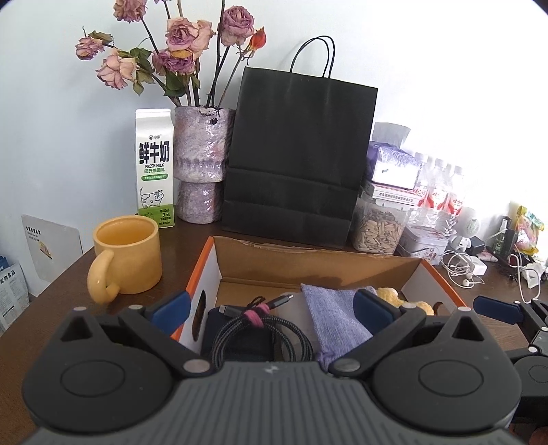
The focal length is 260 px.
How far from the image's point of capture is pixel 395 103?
487 millimetres

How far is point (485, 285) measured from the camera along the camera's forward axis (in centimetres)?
42.5

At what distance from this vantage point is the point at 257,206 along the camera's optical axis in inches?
19.58

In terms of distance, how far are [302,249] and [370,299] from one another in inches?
8.96

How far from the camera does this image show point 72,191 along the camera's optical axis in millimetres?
641

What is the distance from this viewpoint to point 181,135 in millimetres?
441

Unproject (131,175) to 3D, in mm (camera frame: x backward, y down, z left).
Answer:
(-607, -145, 382)

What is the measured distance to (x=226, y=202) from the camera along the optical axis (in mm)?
500

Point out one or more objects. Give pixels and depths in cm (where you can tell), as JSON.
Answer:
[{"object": "yellow mug", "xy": [127, 253], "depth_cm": 27.3}, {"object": "black coiled cable", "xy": [260, 329]}, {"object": "milk carton", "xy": [154, 168], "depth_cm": 42.5}, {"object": "black paper bag", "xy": [298, 154], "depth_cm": 45.7}, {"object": "seed jar", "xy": [377, 229], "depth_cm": 48.7}, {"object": "open cardboard box", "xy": [319, 264], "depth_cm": 35.2}]

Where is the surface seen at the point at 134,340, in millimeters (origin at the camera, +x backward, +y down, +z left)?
(-74, 39, 48)

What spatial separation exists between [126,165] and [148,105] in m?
0.174

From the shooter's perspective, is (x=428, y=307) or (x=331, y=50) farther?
(x=331, y=50)

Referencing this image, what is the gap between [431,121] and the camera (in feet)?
1.607

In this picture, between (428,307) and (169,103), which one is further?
(169,103)

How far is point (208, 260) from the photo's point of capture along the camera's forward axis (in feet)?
0.974

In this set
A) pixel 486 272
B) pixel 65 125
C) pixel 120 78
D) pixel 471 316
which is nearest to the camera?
pixel 471 316

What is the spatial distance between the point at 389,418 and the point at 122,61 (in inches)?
19.41

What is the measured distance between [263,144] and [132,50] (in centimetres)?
33.1
